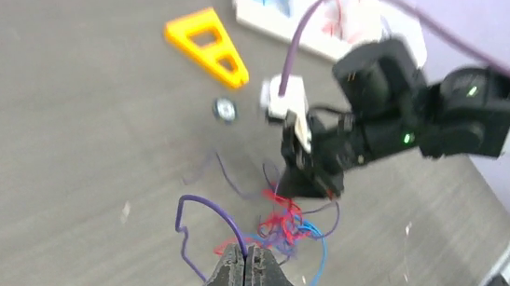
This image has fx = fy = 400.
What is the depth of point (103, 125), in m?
0.486
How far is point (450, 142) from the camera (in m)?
0.373
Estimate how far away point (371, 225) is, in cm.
62.6
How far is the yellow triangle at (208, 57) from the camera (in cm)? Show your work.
True size ≈ 11.5 cm
Edges: (186, 16), (222, 83)
Size in the image = √((222 - 186)² + (83 - 16)²) = 76 px
Distance from the camera = focal length × true size / size in the image = 400 × 11.5 / 76 = 60.5 cm
